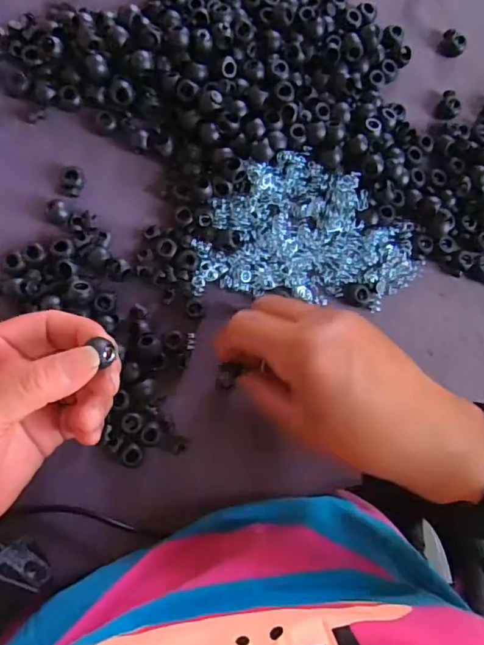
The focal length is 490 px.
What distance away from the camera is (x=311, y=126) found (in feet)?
1.054

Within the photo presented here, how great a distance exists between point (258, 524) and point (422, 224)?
0.229 meters

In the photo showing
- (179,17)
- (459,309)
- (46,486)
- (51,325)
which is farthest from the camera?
(459,309)

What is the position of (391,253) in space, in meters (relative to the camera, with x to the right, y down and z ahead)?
(0.104, -0.048, 0.339)

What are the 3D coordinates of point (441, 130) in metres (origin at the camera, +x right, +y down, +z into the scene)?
(0.148, -0.143, 0.362)

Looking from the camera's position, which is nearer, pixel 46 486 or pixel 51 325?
pixel 51 325

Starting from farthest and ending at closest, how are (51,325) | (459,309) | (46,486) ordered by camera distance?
(459,309), (46,486), (51,325)

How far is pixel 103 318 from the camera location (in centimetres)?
30.2

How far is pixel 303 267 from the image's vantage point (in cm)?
32.8

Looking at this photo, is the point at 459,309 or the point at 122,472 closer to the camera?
the point at 122,472

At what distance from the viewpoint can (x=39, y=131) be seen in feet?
1.052

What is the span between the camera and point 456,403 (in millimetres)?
248

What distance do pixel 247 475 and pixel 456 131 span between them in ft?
0.937

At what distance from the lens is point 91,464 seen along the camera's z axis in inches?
11.85

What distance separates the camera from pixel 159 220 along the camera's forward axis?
33.1 centimetres

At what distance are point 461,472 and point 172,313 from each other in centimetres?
19.1

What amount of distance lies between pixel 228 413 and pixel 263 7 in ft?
0.923

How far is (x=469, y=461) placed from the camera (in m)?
0.227

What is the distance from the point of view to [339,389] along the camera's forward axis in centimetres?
22.8

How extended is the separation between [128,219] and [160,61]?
10.4cm

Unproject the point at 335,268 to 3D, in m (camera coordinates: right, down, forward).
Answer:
(0.064, -0.037, 0.332)

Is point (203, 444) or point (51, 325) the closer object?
point (51, 325)

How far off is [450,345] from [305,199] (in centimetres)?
15.0
